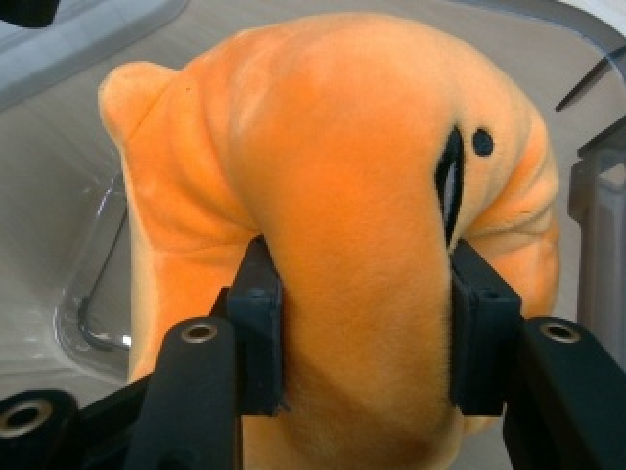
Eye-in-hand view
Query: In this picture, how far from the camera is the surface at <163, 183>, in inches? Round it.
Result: 4 in
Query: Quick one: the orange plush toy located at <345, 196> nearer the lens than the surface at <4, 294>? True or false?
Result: true
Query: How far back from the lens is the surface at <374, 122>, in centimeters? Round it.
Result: 7 cm
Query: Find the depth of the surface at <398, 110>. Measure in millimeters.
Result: 70 mm
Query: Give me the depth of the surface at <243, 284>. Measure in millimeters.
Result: 77 mm
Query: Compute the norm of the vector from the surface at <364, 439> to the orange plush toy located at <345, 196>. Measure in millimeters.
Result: 48 mm
